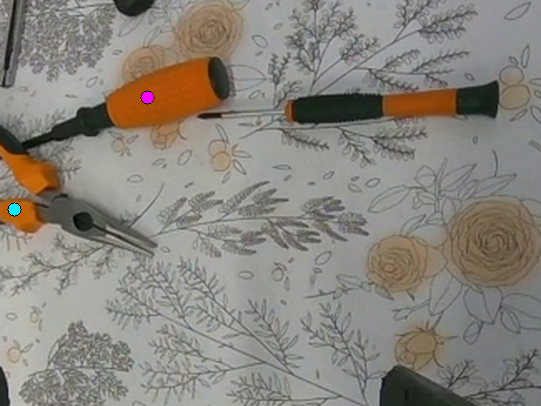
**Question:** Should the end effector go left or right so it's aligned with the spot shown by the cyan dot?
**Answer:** Left

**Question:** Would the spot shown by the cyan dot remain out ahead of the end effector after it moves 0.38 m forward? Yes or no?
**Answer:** No

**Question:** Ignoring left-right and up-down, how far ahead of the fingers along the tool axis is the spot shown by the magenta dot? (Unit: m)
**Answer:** Roughly 0.210 m

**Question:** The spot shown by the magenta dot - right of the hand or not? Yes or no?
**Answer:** No

